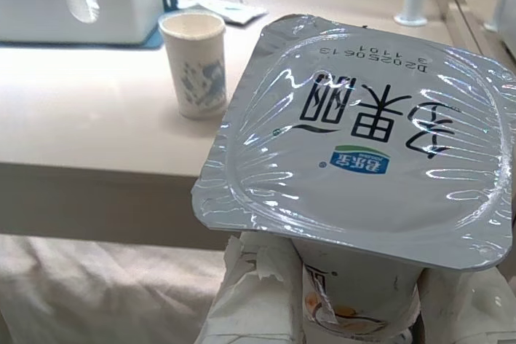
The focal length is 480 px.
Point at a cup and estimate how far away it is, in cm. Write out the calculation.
Pixel: (190, 28)
Edges: (191, 11), (194, 118)
Size in the image = sqrt((194 - 191)**2 + (118 - 11)**2) = 107 px
Real size ~ 11.2 cm
Distance from the camera = focal length * real size / size in the image = 480 * 11.2 / 107 = 50.2 cm
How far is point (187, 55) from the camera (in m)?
0.465
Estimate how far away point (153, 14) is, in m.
0.699
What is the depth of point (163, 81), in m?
0.587
